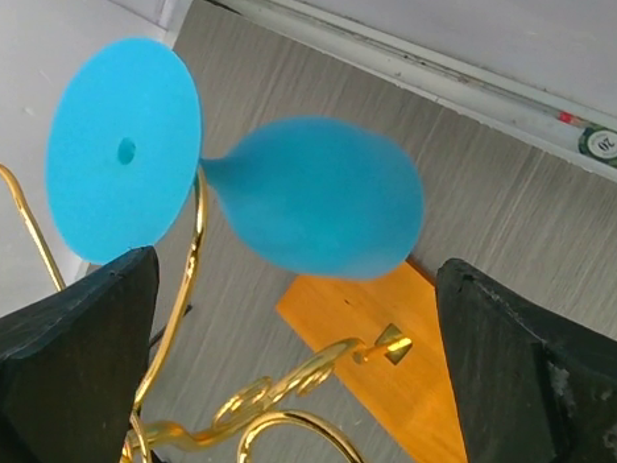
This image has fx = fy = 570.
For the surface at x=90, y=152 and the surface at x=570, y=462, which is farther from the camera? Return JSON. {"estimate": "surface at x=90, y=152"}
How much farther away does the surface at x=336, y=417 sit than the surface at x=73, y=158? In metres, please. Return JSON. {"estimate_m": 0.333}
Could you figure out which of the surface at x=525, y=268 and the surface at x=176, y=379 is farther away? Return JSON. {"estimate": "surface at x=176, y=379"}
